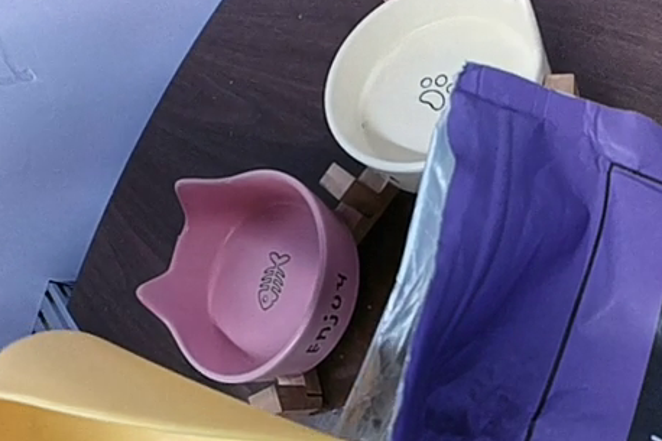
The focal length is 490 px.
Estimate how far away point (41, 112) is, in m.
0.403
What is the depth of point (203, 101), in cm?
42.0
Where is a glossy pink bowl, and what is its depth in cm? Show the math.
Pixel: (256, 294)
Opposite edges: (216, 380), (290, 176)
Apparent size = √((290 - 216)² + (380 - 176)²) = 217 px
True size ≈ 12.3 cm
Depth = focal length · true size / apparent size = 490 · 12.3 / 217 = 27.8 cm
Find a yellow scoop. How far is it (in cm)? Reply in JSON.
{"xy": [70, 427], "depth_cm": 11.7}
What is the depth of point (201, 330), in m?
0.302
